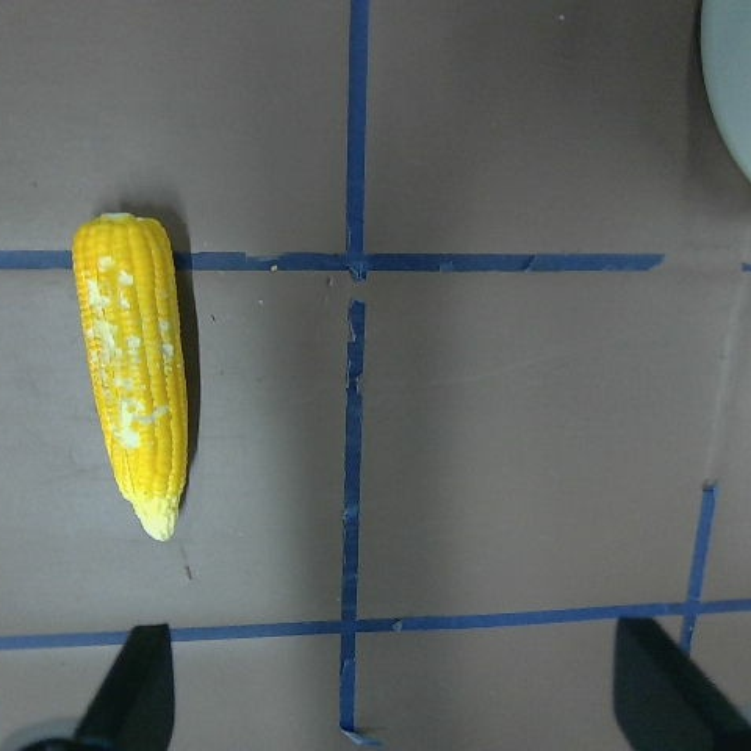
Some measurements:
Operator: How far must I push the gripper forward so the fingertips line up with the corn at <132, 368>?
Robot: Around 8.6 inches forward.
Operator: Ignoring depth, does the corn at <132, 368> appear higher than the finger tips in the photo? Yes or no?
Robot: Yes.
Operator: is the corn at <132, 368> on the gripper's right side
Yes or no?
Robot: No
